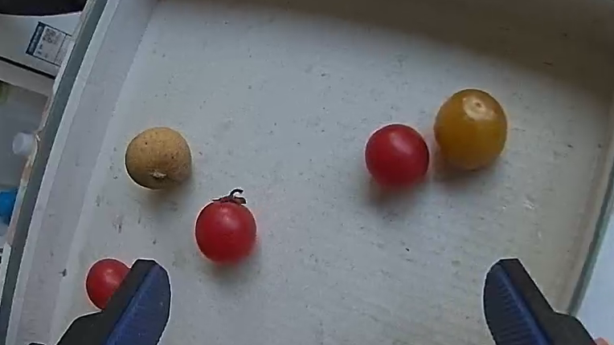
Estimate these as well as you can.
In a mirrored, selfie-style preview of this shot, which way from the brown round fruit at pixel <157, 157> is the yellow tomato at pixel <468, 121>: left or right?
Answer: Left
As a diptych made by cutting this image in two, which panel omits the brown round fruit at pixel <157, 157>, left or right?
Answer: Right
